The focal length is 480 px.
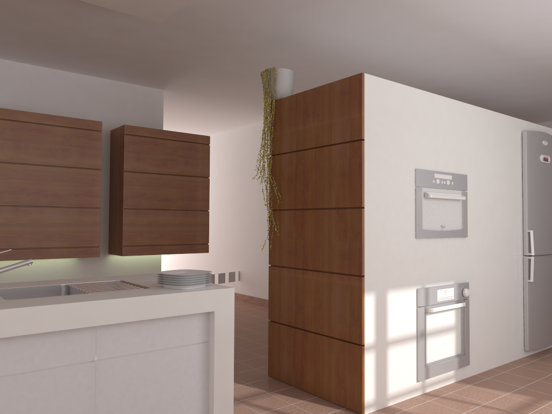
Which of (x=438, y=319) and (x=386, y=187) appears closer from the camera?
(x=386, y=187)

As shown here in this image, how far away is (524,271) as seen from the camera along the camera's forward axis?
401 cm

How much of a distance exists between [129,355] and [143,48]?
268cm

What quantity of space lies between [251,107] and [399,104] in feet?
9.69

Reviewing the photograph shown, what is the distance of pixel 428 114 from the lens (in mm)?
3226

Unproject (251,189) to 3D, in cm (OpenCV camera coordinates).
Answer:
(-34, -24, 666)

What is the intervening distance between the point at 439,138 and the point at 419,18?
0.82 meters

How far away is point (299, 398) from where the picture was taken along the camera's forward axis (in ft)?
9.93

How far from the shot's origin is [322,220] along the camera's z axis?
305 centimetres

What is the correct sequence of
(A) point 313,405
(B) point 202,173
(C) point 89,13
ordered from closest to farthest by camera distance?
1. (A) point 313,405
2. (C) point 89,13
3. (B) point 202,173

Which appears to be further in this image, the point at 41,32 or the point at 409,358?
the point at 41,32

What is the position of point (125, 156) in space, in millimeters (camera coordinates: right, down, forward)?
(-1373, -466, 4371)

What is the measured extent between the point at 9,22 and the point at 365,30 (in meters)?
2.51

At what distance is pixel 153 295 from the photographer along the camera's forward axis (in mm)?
2027

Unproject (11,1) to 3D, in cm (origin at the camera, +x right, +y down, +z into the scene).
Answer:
(-167, -130, 303)

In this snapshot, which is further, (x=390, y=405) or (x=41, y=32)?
(x=41, y=32)

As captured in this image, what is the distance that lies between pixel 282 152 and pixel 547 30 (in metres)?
2.10

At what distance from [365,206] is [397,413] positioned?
4.00 feet

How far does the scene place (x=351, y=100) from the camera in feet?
9.47

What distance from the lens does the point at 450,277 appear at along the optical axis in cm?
334

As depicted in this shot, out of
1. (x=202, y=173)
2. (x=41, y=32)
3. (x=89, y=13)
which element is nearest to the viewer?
(x=89, y=13)

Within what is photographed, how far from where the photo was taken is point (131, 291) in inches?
84.0

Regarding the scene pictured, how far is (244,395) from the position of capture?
10.0ft
